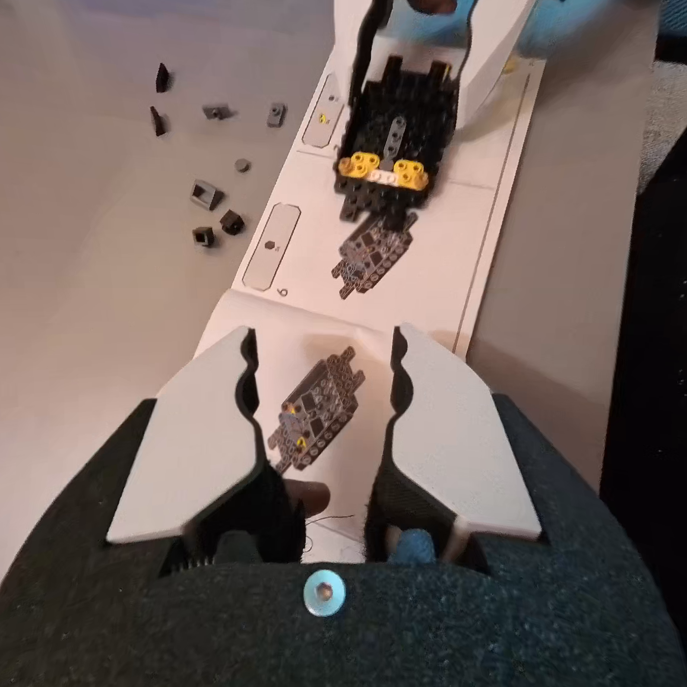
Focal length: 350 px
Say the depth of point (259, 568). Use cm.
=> roughly 5 cm
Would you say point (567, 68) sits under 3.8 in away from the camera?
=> no
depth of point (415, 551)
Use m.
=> roughly 0.06 m
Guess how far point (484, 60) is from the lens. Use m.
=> roughly 0.17 m
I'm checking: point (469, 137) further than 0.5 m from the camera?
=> no
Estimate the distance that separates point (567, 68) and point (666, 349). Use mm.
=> roughly 172 mm
